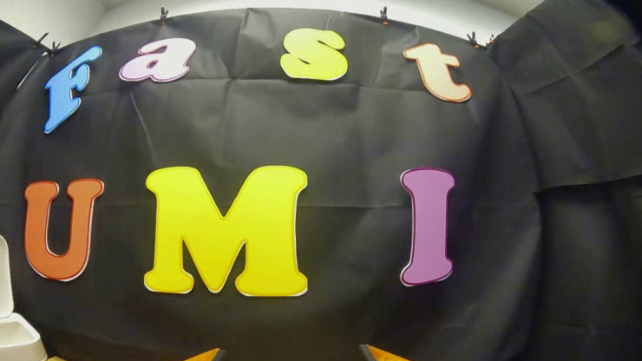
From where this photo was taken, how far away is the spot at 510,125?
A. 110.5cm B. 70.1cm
B.
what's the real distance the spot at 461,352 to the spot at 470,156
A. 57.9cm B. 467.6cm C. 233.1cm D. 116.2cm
A.
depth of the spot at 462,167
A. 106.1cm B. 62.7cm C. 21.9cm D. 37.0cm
B.
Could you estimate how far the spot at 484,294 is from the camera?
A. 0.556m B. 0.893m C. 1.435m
A.
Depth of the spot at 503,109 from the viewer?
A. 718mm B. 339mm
A.
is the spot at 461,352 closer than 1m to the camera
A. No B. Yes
B.
